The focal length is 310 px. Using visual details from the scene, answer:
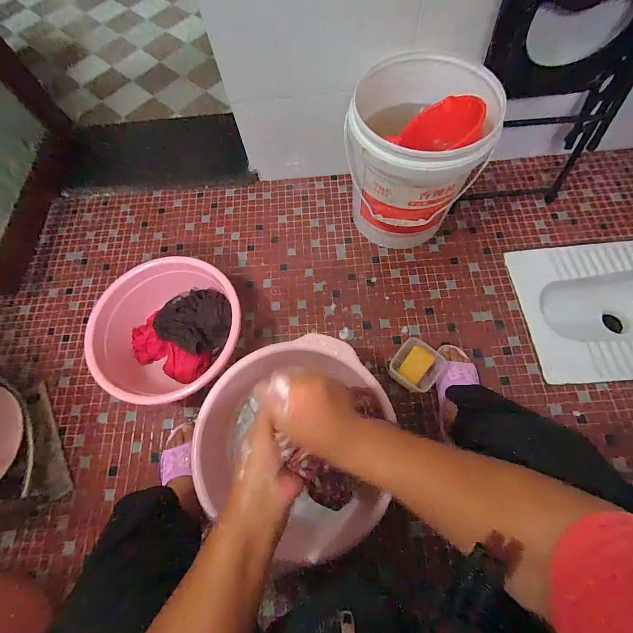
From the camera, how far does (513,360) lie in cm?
78.1

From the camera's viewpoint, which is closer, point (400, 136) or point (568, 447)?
point (568, 447)

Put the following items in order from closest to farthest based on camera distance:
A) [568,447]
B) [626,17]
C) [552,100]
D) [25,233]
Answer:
[568,447]
[626,17]
[552,100]
[25,233]

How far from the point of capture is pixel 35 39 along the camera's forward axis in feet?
3.92

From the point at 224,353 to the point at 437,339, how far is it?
21.19 inches

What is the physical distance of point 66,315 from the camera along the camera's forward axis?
0.88 m

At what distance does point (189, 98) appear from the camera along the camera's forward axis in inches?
42.95

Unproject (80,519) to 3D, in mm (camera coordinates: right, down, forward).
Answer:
(-525, 451, 690)

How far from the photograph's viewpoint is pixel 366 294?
2.837ft

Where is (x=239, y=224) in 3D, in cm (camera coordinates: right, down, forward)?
(-24.2, -28.7, 97.1)

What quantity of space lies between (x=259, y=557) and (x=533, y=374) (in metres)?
0.77

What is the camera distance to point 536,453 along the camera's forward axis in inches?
19.49

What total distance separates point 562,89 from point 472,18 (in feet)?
0.92

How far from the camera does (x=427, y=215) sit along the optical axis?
755mm

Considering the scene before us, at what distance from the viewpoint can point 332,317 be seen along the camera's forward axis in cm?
84.8

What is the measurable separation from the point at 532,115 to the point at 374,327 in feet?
2.39

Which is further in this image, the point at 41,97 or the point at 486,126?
the point at 41,97

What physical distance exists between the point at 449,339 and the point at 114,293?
33.18 inches

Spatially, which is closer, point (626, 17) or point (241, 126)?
point (626, 17)

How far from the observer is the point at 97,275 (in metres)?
0.93

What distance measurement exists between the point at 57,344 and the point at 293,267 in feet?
2.25

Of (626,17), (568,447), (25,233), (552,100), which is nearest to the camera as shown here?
(568,447)

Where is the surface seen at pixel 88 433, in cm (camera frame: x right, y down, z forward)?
(-56.5, 29.1, 76.8)
